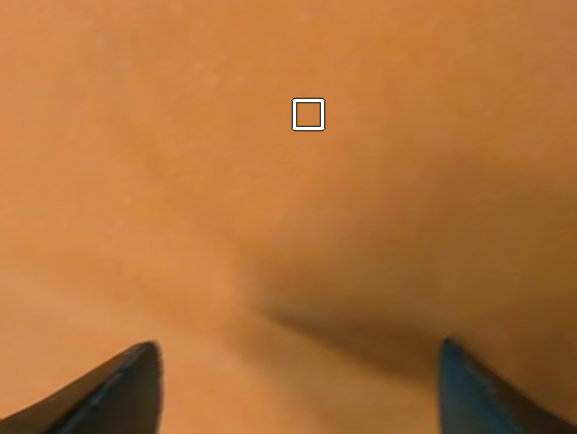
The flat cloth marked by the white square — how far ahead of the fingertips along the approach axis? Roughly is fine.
33 mm
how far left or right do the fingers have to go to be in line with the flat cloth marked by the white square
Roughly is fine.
2 mm right
